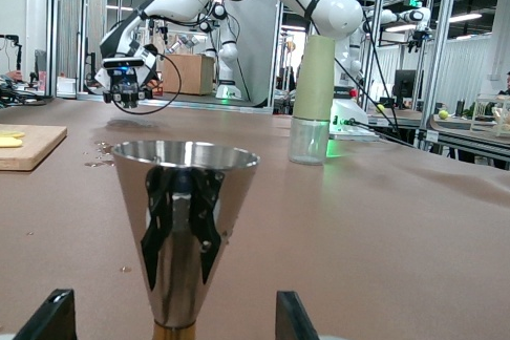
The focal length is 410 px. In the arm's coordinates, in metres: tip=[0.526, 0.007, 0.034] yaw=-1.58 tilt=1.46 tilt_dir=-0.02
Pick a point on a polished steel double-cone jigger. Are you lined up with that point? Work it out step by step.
Polished steel double-cone jigger: pixel (183, 239)
Where the gripper would land if it went straight down: (176, 303)
Offset right in the picture ≈ 0.002 m
Offset up in the picture ≈ -0.039 m (measured in the arm's xy plane; from this camera angle, the point appears above the landing spot)
Picture right, in the arm's axes = (cos(yaw), sin(yaw)) = (cos(-1.58), sin(-1.58)) = (-0.009, -1.000)
Picture up, in the arm's axes = (-sin(yaw), cos(yaw)) = (1.000, -0.009)
Move = offset right · picture right + offset up · picture up = 0.002 · (-0.009, -1.000) + (-0.039) · (1.000, -0.009) = (-0.039, -0.002) m
Target = tip + move = (0.526, 0.007) + (-0.039, -0.002) = (0.487, 0.005) m
Length of the move = √((-0.039)² + (-0.002)²) = 0.039 m
Lined up (within 0.02 m)? 0.039 ≥ 0.02, so no
